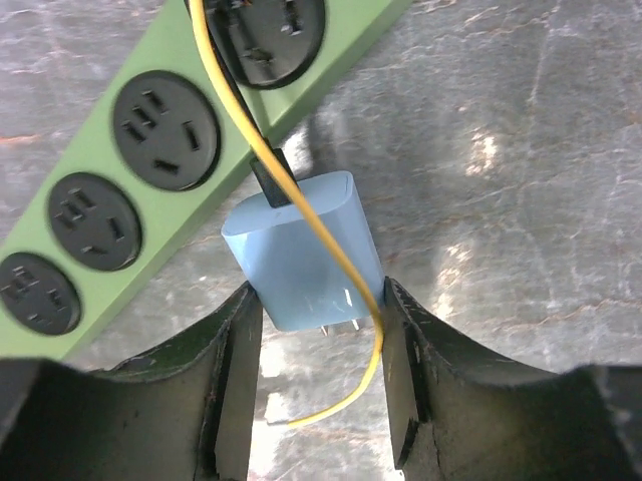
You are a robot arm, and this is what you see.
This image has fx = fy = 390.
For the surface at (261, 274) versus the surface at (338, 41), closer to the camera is the surface at (338, 41).
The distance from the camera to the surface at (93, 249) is 14.0 centimetres.
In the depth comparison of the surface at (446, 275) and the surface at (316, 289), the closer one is the surface at (316, 289).
